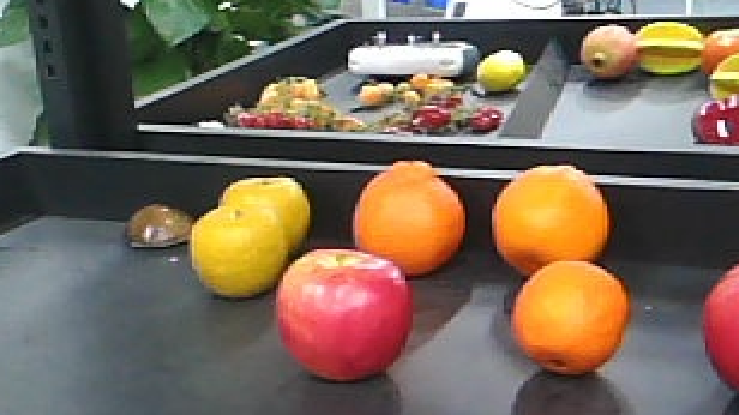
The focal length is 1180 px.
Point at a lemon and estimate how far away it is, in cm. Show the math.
Pixel: (236, 241)
Opposite edges: (190, 250), (286, 250)
Size in pixels = 286 - 190 = 96 px
Real size ≈ 7.9 cm
Distance = focal length * real size / size in pixels = 1180 * 7.9 / 96 = 97.1 cm
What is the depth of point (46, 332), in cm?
94.2
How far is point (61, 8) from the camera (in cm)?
120.4
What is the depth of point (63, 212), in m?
1.25
